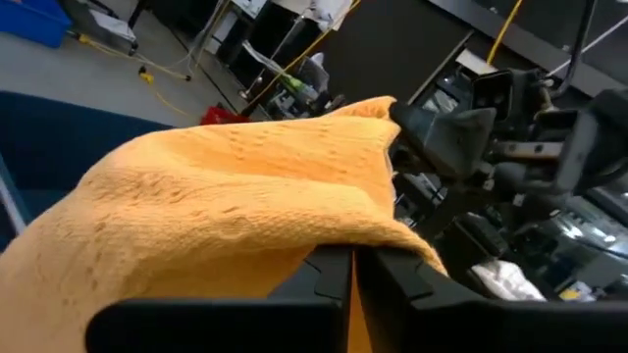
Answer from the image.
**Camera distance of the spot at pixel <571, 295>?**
269.4 centimeters.

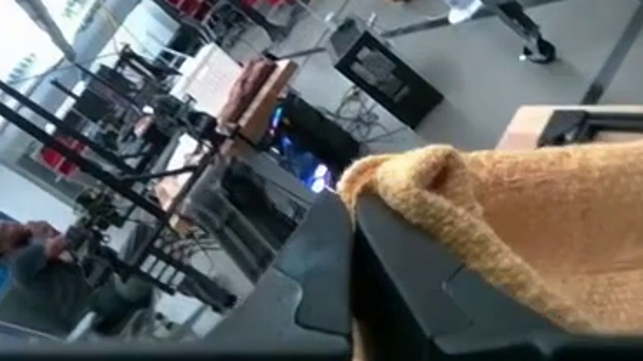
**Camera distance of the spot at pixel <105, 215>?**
256.9 centimeters.

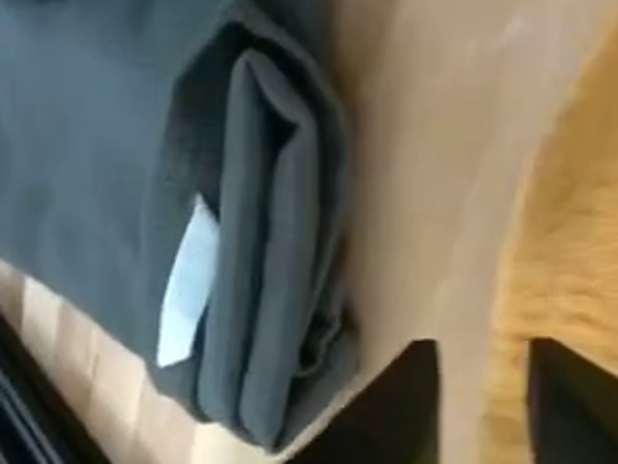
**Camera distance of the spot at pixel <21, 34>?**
29.9 centimeters.

